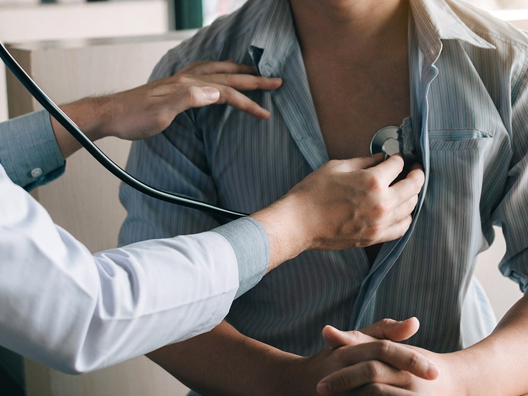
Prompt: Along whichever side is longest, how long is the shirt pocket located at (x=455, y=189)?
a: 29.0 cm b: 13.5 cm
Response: b

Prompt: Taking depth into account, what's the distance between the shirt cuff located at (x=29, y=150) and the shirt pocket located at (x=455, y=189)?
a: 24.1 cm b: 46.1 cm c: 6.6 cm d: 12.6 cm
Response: b

